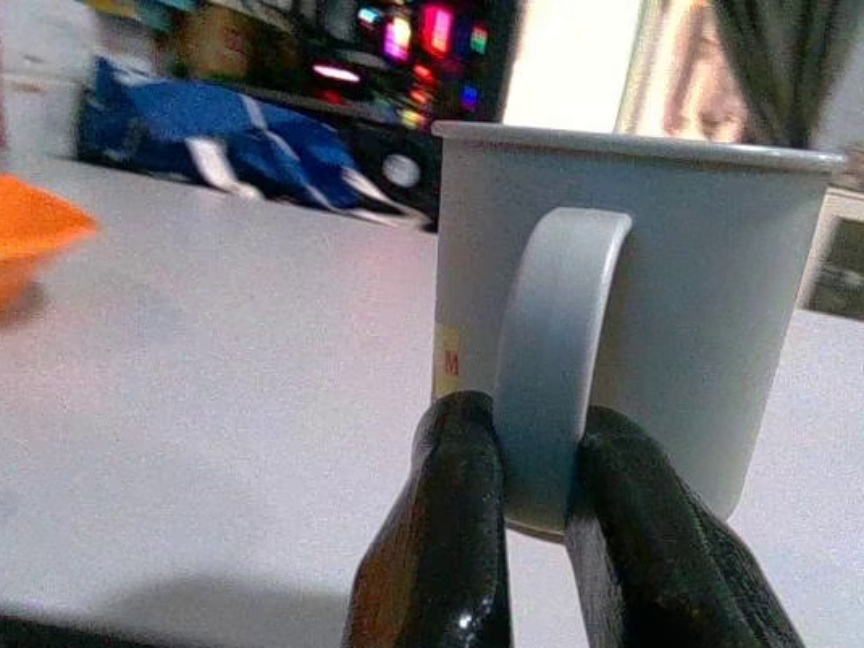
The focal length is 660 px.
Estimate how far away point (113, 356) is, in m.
0.341
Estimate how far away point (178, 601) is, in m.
0.198
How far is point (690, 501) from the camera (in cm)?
7.7
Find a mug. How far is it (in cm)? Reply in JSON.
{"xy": [556, 332], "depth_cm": 8.6}
